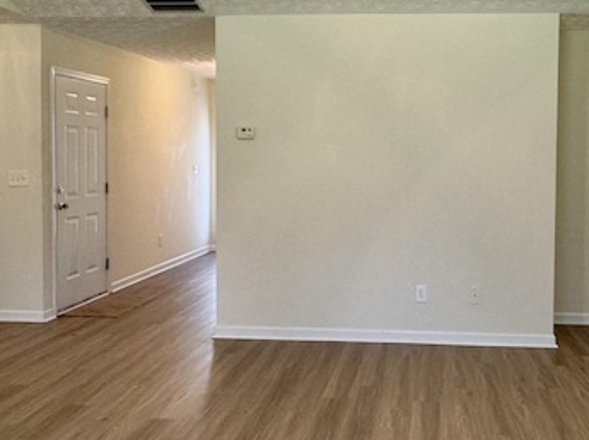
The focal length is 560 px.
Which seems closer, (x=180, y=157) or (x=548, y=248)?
(x=548, y=248)

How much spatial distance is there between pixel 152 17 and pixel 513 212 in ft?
9.96

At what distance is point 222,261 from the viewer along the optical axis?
4347mm

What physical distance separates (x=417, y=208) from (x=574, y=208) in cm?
143

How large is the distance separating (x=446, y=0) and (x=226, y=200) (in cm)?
213

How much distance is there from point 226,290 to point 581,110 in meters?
3.14

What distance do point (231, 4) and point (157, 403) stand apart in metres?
2.62

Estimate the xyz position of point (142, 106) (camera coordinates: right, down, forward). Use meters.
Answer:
(-1.58, -1.23, 6.36)

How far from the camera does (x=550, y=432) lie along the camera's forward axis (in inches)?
103

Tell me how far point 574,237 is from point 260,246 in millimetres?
2519

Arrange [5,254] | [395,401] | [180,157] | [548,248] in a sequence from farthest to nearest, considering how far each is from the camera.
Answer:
[180,157]
[5,254]
[548,248]
[395,401]

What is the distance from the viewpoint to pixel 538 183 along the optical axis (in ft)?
12.3

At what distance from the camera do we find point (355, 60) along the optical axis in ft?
13.0

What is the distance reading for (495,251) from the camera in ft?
12.7

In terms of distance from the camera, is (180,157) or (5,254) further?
(180,157)

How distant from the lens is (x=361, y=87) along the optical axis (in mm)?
3981

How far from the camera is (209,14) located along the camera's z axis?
417 centimetres

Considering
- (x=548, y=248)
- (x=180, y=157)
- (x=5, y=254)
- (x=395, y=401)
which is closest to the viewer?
(x=395, y=401)

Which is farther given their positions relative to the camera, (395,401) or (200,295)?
(200,295)

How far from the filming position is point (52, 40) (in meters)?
4.88

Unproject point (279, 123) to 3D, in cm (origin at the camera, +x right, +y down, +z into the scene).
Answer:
(-10, -71, 414)

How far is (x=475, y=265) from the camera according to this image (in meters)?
3.92

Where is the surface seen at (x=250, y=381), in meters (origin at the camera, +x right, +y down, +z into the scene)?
(-0.24, 0.96, 3.52)
